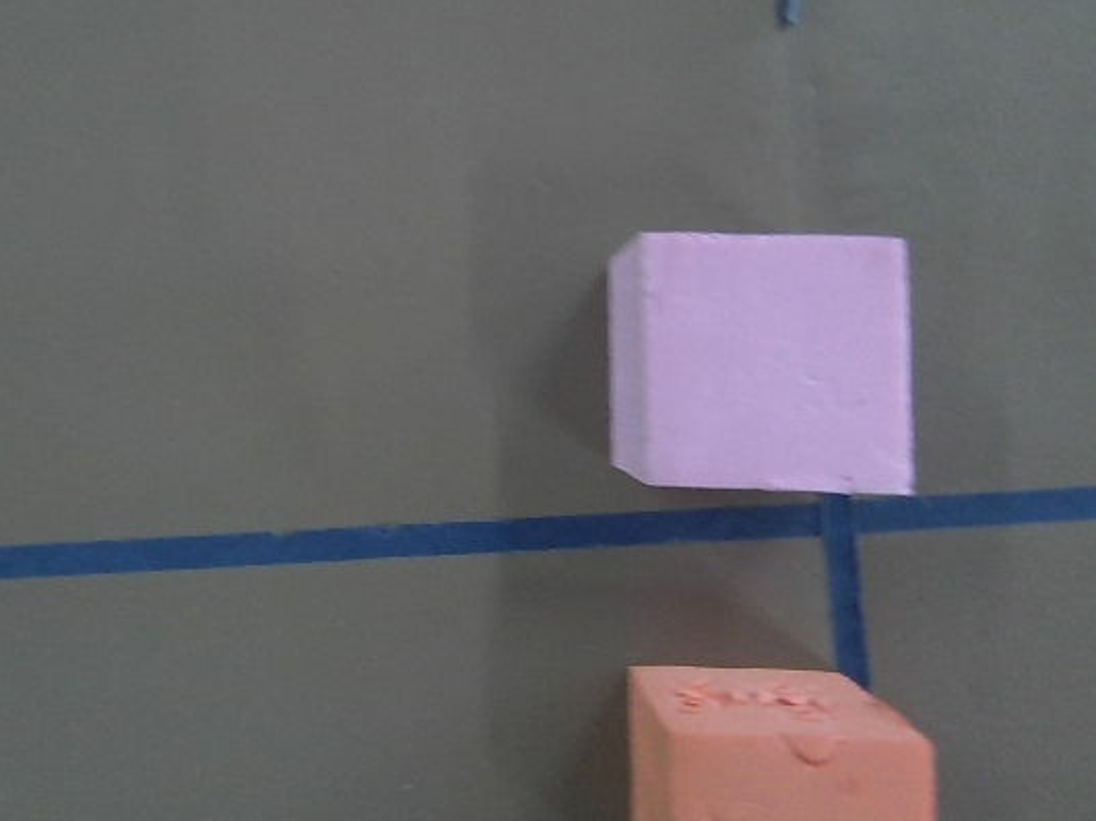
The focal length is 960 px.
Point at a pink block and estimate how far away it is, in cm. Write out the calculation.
Location: (760, 347)
Edges: (611, 363), (909, 363)
Span in the image = 909 − 611 = 298 px
Actual span ≈ 7.4 cm
Depth = focal length × actual span / span in the image = 960 × 7.4 / 298 = 23.8 cm
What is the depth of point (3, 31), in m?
0.29
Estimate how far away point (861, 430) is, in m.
0.23
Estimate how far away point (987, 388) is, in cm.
28.5
